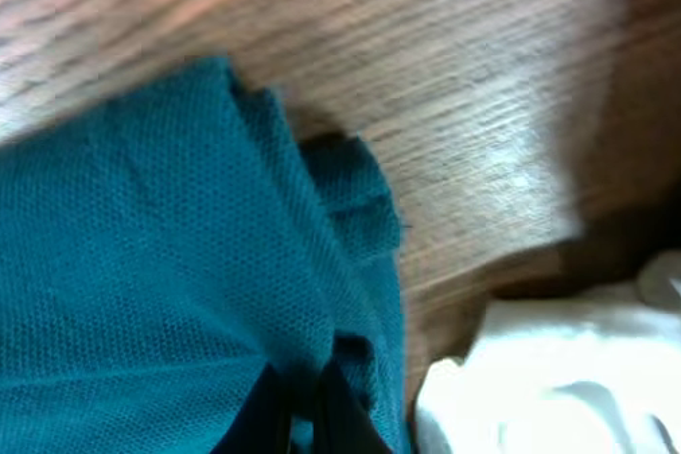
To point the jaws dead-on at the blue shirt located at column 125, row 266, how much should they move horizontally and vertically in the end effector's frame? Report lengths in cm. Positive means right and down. [-3.8, -2.2]
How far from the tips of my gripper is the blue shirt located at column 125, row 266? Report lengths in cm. 4.5
